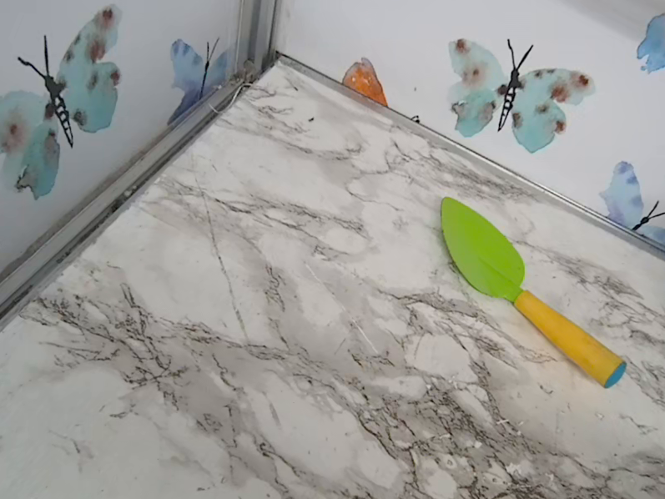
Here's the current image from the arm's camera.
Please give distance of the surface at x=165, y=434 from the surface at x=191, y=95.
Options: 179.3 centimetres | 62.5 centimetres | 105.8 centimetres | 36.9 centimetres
36.9 centimetres
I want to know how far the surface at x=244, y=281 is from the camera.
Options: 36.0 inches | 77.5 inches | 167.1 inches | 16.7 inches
16.7 inches
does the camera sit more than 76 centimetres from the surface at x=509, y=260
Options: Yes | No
No
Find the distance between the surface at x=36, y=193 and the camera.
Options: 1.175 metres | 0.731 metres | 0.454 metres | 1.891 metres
0.454 metres
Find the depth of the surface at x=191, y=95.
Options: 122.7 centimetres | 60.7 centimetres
60.7 centimetres
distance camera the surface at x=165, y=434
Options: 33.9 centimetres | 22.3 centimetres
33.9 centimetres
